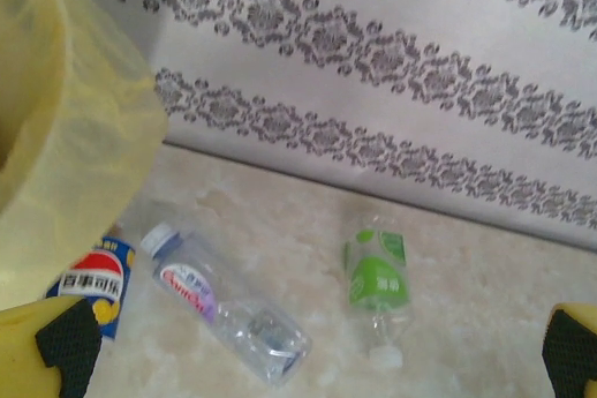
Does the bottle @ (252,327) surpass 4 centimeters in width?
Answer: yep
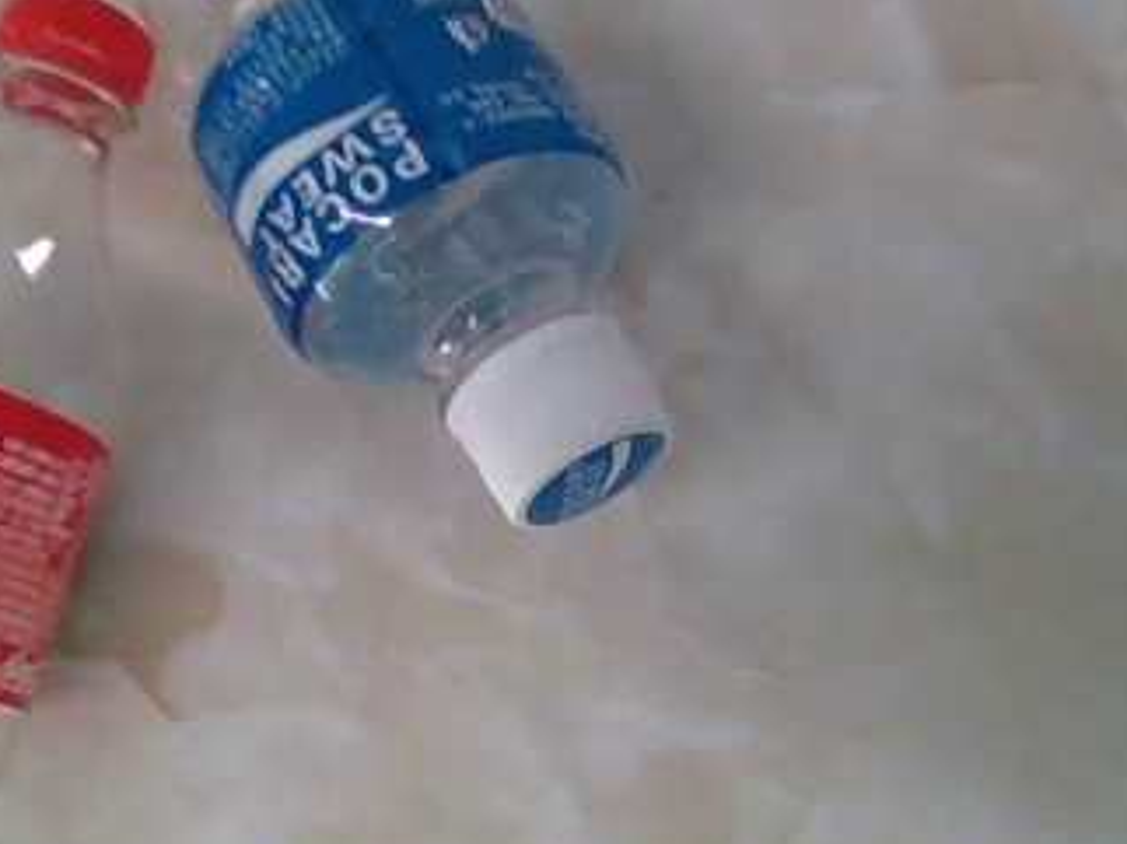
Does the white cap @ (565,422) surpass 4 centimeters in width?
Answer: nope
